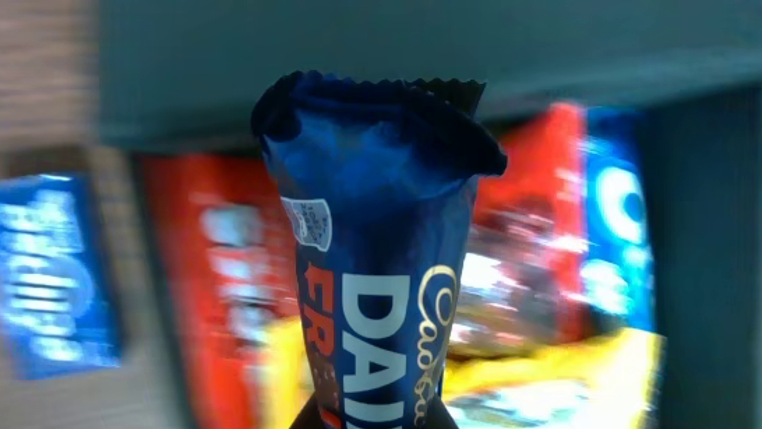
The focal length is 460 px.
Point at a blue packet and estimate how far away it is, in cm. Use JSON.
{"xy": [30, 214], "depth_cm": 16.4}
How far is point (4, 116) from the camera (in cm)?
17.9
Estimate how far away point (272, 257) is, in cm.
14.7
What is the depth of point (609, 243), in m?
0.174
